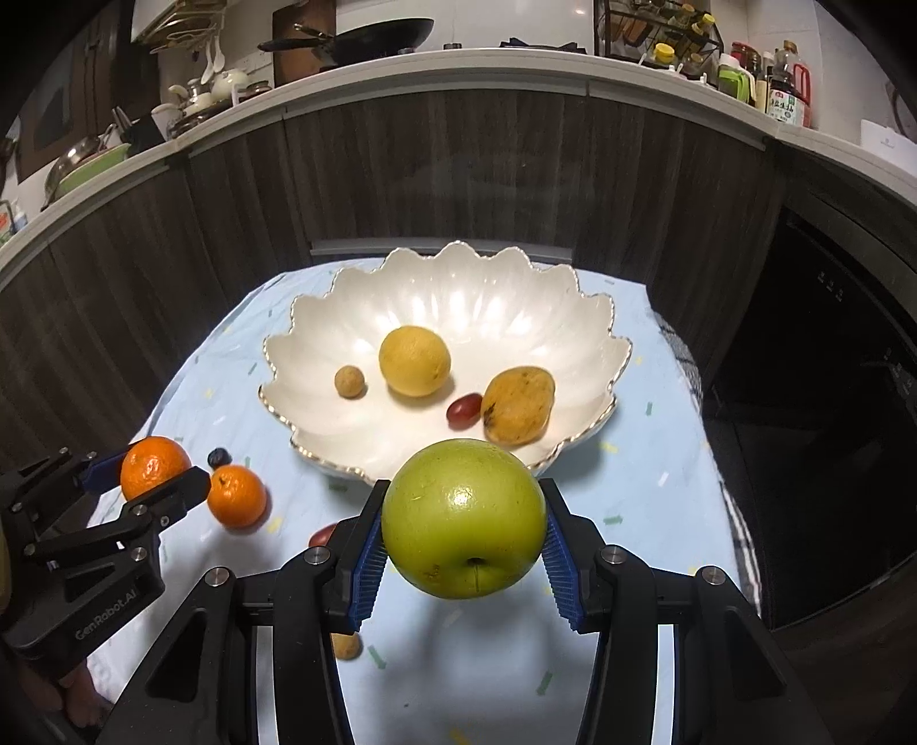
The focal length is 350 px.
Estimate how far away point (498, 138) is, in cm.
49.0
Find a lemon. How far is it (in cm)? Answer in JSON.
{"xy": [414, 361], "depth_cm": 25.2}
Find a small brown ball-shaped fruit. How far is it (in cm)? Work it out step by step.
Position in the image: (351, 381)
Opposite edges: (345, 365), (354, 399)
Span in the image = √((354 − 345)² + (399 − 365)²) = 35 px
Physical span ≈ 2.9 cm
Distance = focal length × physical span ÷ span in the image = 350 × 2.9 ÷ 35 = 29.0 cm
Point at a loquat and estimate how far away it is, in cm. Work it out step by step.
Position in the image: (517, 406)
Opposite edges: (483, 397), (551, 414)
Span in the image = √((551 − 483)² + (414 − 397)²) = 70 px
Physical span ≈ 4.7 cm
Distance = focal length × physical span ÷ span in the image = 350 × 4.7 ÷ 70 = 23.5 cm
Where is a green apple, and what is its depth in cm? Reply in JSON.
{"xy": [463, 518], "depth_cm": 8.0}
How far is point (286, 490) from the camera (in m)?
0.23
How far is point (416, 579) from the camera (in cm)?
8.4
